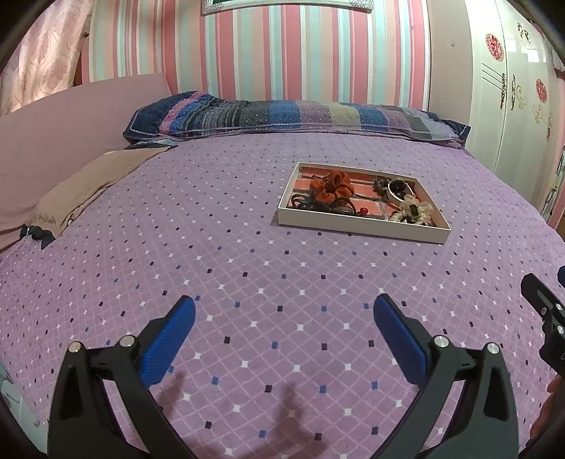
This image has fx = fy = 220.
* **farther object (the point at x=287, y=368 | the point at x=241, y=413):** The point at x=287, y=368
* **less depth (the point at x=459, y=250 vs the point at x=188, y=87):** The point at x=459, y=250
* **closer: the point at x=136, y=138 or the point at x=341, y=296:** The point at x=341, y=296
* **the point at x=141, y=136 observed depth:** 1.069 m
